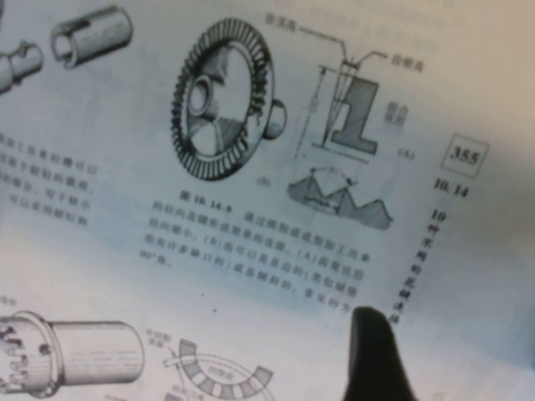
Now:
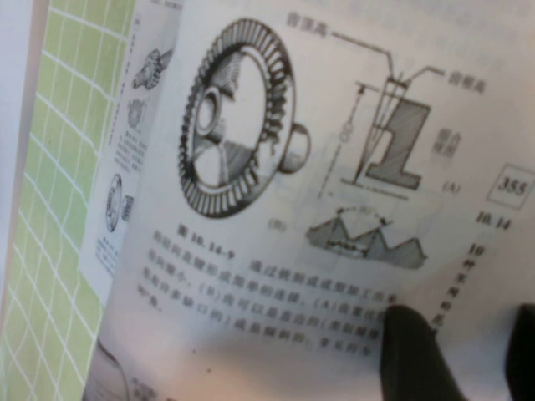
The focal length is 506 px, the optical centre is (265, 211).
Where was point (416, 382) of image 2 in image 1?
on the gripper
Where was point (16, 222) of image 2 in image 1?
out of view
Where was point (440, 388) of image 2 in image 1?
on the gripper
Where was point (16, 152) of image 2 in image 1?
out of view
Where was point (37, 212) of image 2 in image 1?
out of view
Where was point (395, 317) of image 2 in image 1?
on the gripper
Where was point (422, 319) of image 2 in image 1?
on the gripper
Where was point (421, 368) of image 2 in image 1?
on the gripper
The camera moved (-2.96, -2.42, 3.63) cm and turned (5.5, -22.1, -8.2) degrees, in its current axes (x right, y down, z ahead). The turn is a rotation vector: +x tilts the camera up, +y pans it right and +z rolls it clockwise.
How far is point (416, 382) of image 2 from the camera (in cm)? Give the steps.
In image 1: it moves with the camera, so can't triangulate
Estimated depth: about 8.7 cm
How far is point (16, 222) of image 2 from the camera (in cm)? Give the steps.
In image 1: out of view, so can't triangulate
Estimated depth: about 45.5 cm
